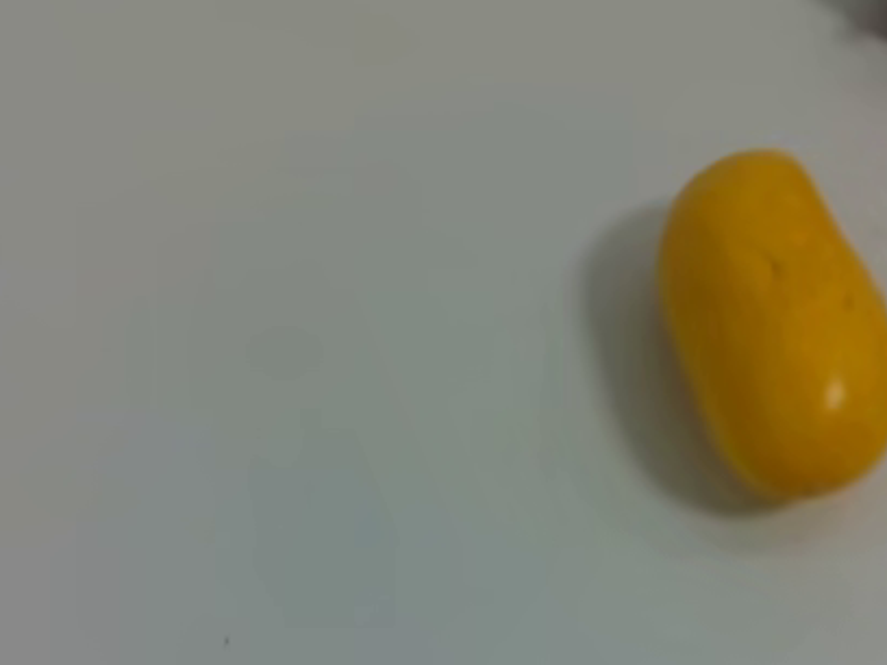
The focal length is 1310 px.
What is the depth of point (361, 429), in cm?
40.4
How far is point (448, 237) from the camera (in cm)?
44.2
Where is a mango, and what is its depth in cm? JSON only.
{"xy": [785, 340], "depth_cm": 35.8}
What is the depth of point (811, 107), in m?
0.477
